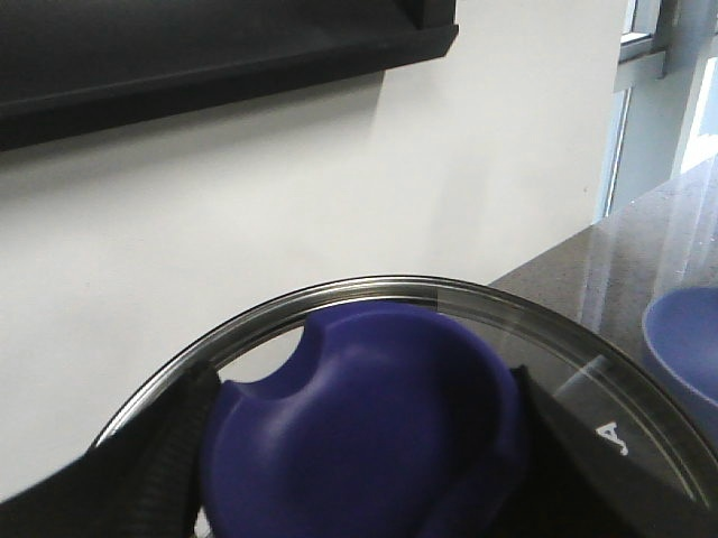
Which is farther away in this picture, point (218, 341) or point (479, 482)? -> point (218, 341)
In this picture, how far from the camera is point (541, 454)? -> 8.9 cm
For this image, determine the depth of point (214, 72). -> 30.6 cm
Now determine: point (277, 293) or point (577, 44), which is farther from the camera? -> point (577, 44)
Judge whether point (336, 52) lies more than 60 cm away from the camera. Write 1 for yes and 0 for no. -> 0
